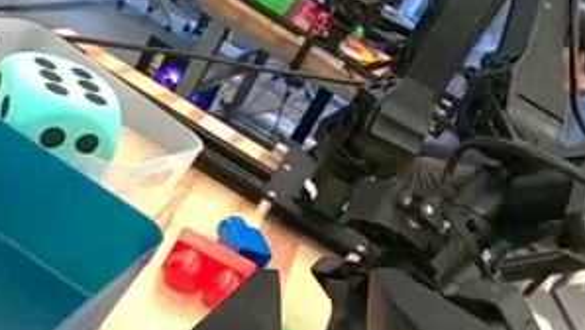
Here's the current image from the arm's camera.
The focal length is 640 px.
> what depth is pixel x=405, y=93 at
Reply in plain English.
In this image, the depth of pixel x=405, y=93 is roughly 61.4 centimeters.
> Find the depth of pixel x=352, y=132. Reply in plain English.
Looking through the camera, pixel x=352, y=132 is about 64.2 centimeters away.
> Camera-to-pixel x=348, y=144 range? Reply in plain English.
The range from the camera to pixel x=348, y=144 is 65.0 centimeters.
